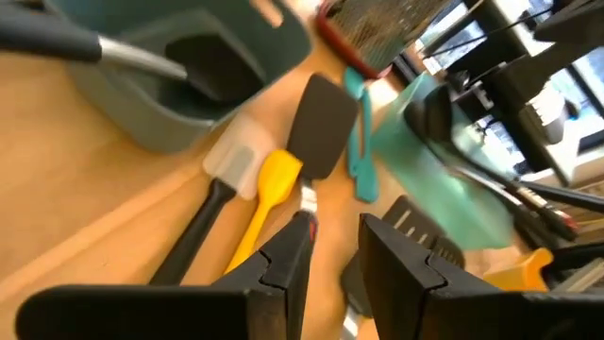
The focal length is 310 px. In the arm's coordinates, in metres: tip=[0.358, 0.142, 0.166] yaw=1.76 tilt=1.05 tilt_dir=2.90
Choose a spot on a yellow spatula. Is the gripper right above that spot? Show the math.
Yellow spatula: at (281, 165)
Going straight down, the gripper lands at: (184, 298)
Offset right in the picture ≈ 0.069 m
Offset up in the picture ≈ 0.135 m
Picture right, in the arm's axes = (cos(yaw), sin(yaw)) = (cos(1.76), sin(1.76)) = (-0.188, 0.982)
Picture up, in the arm's axes = (-sin(yaw), cos(yaw)) = (-0.982, -0.188)
Move = offset right × picture right + offset up × picture up = 0.069 × (-0.188, 0.982) + 0.135 × (-0.982, -0.188) = (-0.146, 0.042) m
Goal = tip + move = (0.358, 0.142) + (-0.146, 0.042) = (0.212, 0.184) m
Distance to move = √((-0.146)² + 0.042²) = 0.152 m
Lined up (within 0.02 m)? 0.152 ≥ 0.02, so no
